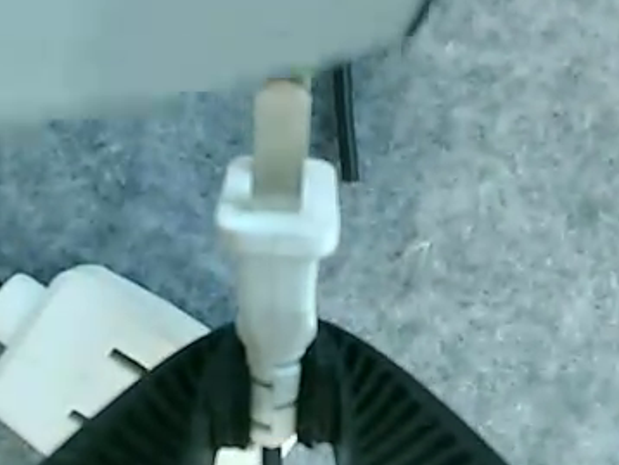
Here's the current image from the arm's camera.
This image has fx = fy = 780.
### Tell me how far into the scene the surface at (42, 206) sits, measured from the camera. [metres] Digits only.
0.151

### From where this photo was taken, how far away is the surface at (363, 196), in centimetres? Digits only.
15.7

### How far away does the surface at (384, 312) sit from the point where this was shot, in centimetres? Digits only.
15.8

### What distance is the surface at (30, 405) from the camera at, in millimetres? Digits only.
136

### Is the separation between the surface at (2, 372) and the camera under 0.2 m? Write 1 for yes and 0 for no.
1

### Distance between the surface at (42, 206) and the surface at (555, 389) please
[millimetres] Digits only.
109

